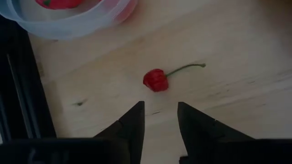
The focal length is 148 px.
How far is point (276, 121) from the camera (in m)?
0.121
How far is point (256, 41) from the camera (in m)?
0.124
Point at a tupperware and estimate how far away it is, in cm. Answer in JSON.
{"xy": [68, 27], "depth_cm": 13.8}
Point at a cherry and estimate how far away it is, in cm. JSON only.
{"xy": [155, 79], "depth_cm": 14.0}
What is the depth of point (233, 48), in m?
0.130
